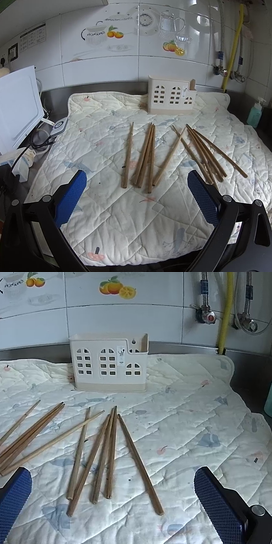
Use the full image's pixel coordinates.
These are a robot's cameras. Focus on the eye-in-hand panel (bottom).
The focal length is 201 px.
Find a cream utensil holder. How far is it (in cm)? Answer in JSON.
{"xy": [110, 363], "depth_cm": 47.9}
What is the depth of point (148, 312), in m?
0.498
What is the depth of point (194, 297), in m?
0.455
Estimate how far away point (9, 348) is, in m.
0.588
